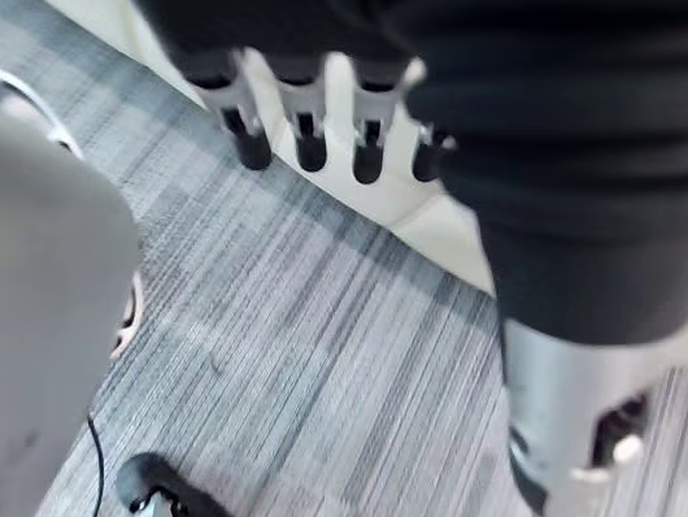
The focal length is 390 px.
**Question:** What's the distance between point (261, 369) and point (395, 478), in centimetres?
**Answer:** It's about 26.0 centimetres.

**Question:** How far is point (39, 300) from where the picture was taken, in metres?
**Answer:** Close to 0.142 metres.

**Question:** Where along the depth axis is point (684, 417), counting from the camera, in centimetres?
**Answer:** Depth: 72.6 centimetres.

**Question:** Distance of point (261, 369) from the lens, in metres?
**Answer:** Somewhere near 0.570 metres.

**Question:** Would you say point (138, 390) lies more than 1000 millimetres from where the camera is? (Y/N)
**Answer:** N.

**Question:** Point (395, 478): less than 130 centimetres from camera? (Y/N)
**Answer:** Y.

